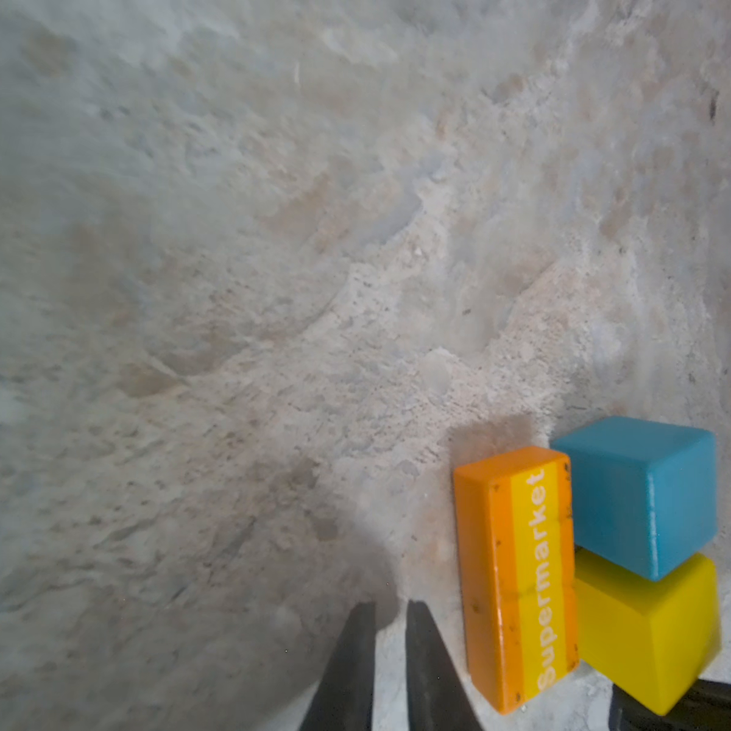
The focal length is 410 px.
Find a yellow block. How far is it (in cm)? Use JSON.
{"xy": [649, 626], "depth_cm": 10.3}
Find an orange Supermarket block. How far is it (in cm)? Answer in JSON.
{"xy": [516, 576], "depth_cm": 10.1}
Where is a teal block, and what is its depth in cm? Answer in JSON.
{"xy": [640, 494], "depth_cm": 10.1}
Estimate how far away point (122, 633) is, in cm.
7.5
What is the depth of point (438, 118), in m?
0.097
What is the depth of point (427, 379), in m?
0.102
